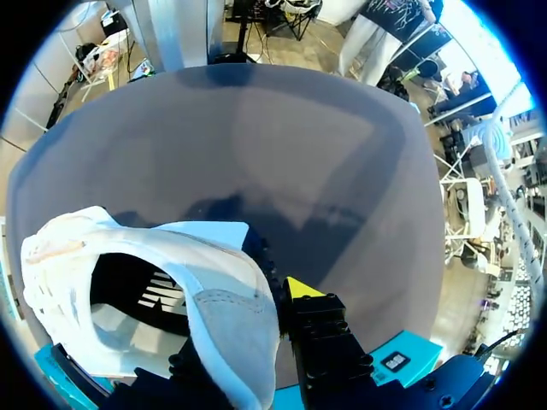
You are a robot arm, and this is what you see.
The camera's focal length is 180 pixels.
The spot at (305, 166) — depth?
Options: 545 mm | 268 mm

268 mm

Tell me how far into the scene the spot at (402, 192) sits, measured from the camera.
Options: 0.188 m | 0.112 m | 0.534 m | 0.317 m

0.317 m

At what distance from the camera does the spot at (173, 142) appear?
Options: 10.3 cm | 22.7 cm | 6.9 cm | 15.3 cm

22.7 cm

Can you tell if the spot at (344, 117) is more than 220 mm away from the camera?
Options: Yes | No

Yes

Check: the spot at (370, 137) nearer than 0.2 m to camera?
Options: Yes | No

No

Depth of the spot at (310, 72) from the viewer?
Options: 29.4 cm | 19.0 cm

29.4 cm

